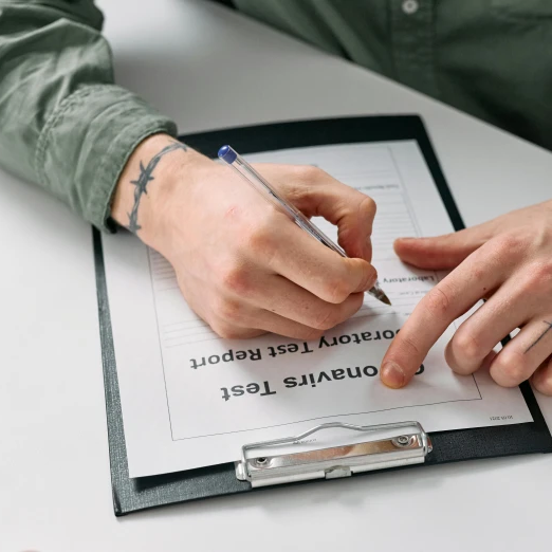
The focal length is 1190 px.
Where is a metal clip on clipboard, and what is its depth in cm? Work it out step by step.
Pixel: (335, 456)
Edges: (236, 471), (430, 441)
Apparent size = √((430 - 236)² + (471 - 441)²) = 196 px
Actual size ≈ 10.4 cm
Depth = focal length · actual size / apparent size = 1190 · 10.4 / 196 = 63.1 cm
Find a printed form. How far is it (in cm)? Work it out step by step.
Pixel: (283, 372)
Edges: (122, 398), (442, 274)
Apparent size = √((442 - 122)² + (398 - 274)²) = 343 px
Actual size ≈ 19.6 cm
Depth = focal length · actual size / apparent size = 1190 · 19.6 / 343 = 68.0 cm
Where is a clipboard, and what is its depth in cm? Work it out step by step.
Pixel: (325, 458)
Edges: (268, 486), (385, 118)
Apparent size = √((385 - 268)² + (486 - 118)²) = 386 px
Actual size ≈ 20.7 cm
Depth = focal length · actual size / apparent size = 1190 · 20.7 / 386 = 63.8 cm
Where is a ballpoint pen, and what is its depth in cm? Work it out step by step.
Pixel: (286, 208)
Edges: (220, 149), (389, 301)
Apparent size = √((389 - 220)² + (301 - 149)²) = 227 px
Actual size ≈ 13.0 cm
Depth = focal length · actual size / apparent size = 1190 · 13.0 / 227 = 68.1 cm
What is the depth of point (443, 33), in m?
0.901
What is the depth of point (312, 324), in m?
0.673
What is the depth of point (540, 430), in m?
0.655
